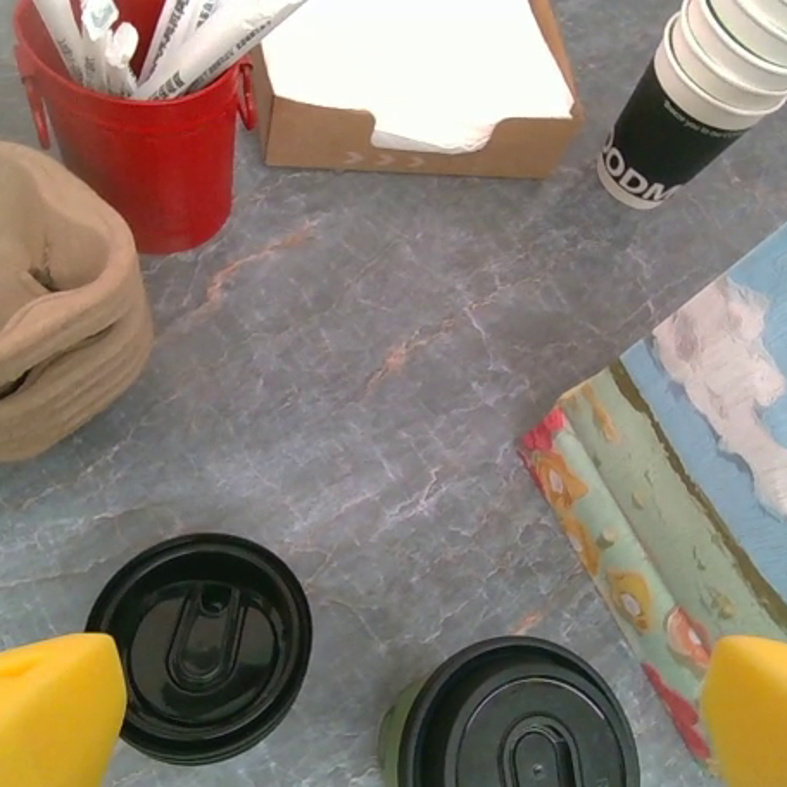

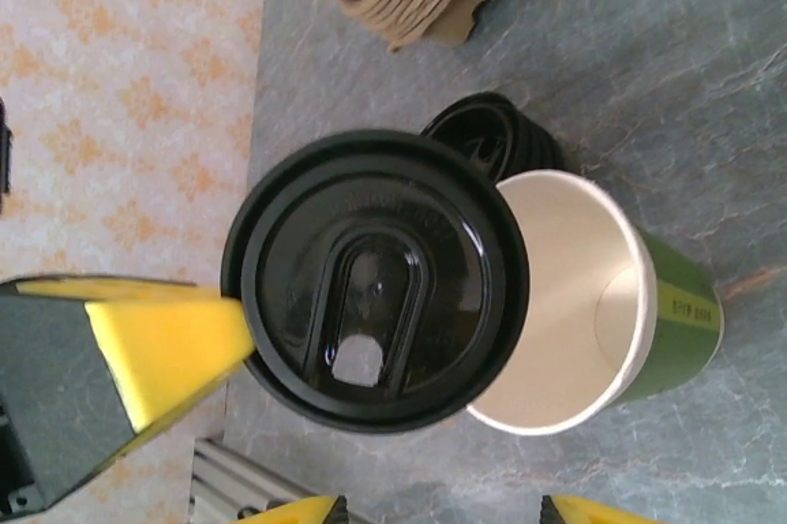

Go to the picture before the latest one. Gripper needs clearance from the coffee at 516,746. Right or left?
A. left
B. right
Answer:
A.
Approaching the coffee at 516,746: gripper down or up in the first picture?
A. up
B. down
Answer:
B.
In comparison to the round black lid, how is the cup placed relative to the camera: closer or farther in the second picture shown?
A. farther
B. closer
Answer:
A.
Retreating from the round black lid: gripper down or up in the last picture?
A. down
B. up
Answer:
A.
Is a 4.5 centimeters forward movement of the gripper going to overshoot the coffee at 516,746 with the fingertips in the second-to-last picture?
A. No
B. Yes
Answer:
A.
